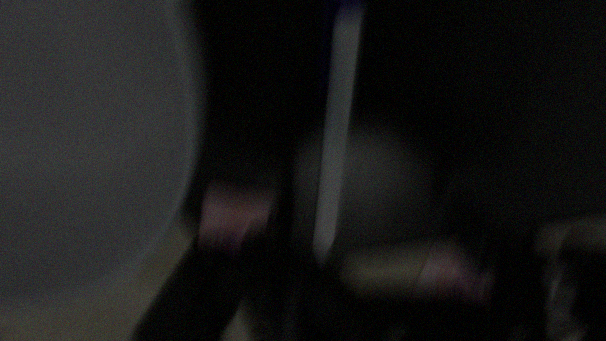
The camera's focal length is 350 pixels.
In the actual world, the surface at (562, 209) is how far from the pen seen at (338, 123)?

13.1 centimetres

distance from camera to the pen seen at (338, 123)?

14.2 centimetres

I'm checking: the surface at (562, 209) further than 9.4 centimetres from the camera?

yep

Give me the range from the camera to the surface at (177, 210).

10.4 centimetres

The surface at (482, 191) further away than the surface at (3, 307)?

yep

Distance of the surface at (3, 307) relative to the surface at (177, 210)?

8.6 centimetres

